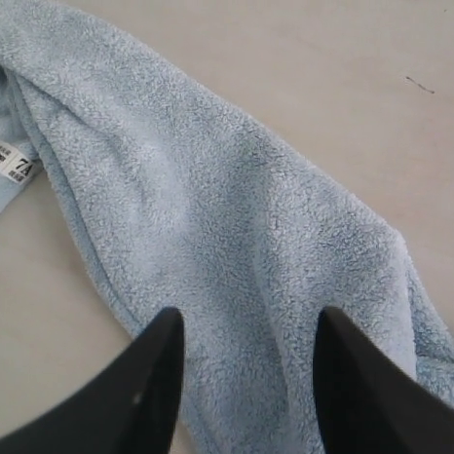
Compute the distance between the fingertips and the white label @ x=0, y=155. 29.2 cm
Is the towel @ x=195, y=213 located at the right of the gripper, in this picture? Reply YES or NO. NO
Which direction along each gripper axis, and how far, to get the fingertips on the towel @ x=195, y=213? left by 3.5 cm, down by 3.6 cm, forward by 18.7 cm
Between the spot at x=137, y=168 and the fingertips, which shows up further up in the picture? the spot at x=137, y=168
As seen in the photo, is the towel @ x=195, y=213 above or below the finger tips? above
